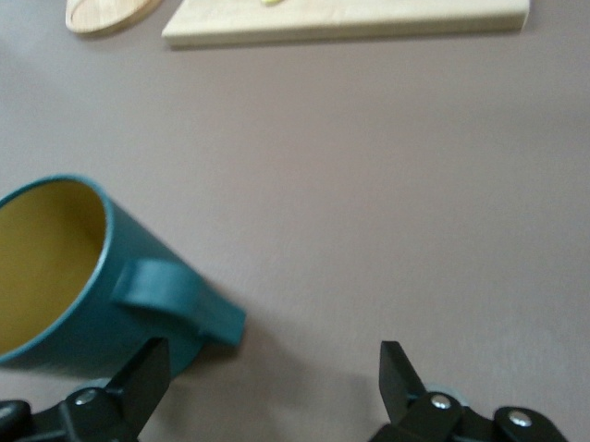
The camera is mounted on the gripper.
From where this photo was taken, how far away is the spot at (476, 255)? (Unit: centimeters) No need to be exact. Maybe 19cm.
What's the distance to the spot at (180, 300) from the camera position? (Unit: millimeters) The spot at (180, 300) sits about 133mm away.
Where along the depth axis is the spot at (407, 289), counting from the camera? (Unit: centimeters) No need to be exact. Somewhere near 19cm.
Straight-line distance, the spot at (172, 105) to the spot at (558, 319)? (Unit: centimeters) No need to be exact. My estimate is 32cm.
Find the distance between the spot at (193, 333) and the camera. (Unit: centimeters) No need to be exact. 18cm from the camera.
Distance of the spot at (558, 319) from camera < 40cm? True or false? True
